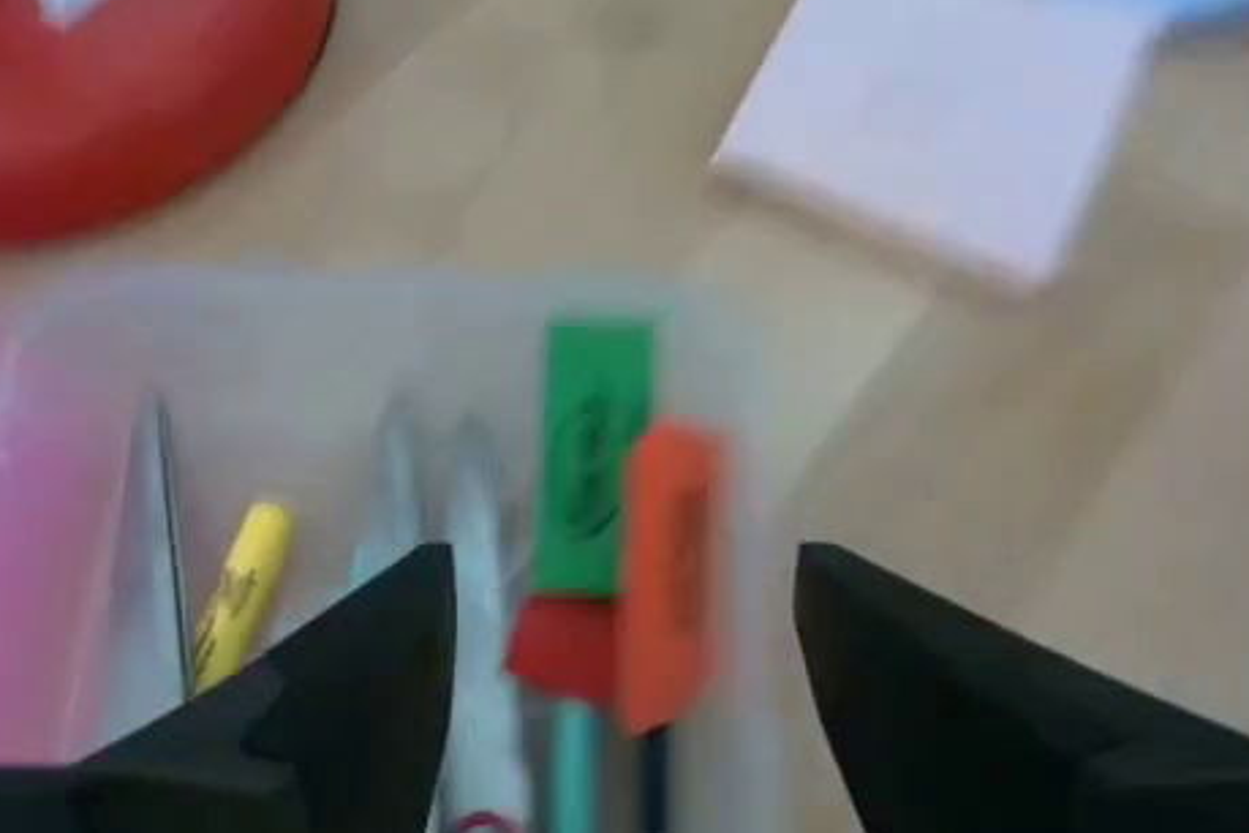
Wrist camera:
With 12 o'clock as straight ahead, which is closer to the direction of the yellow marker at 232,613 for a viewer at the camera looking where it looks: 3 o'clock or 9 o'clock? 9 o'clock
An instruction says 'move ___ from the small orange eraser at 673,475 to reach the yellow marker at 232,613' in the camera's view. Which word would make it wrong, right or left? right
